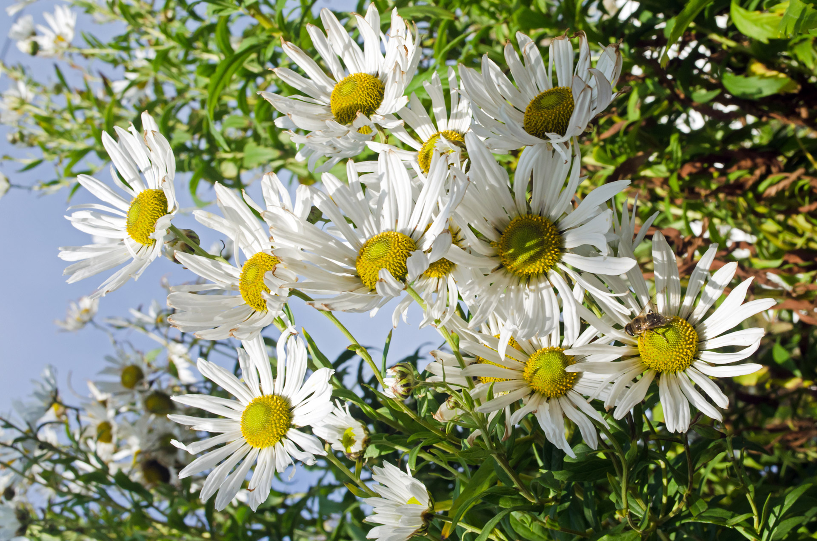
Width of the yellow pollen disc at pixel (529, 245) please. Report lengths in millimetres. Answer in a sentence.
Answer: The breadth of the yellow pollen disc at pixel (529, 245) is about 19 mm.
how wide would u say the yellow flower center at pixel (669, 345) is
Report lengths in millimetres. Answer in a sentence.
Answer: For the yellow flower center at pixel (669, 345), the width is 18 mm.
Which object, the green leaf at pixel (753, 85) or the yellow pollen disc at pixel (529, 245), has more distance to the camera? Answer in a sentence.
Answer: Of the green leaf at pixel (753, 85) and the yellow pollen disc at pixel (529, 245), the more remote from the camera is the green leaf.
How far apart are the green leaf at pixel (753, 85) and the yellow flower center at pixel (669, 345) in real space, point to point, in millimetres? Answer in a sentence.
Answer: In the real scene, the green leaf at pixel (753, 85) and the yellow flower center at pixel (669, 345) are separated by 230 mm, point to point.
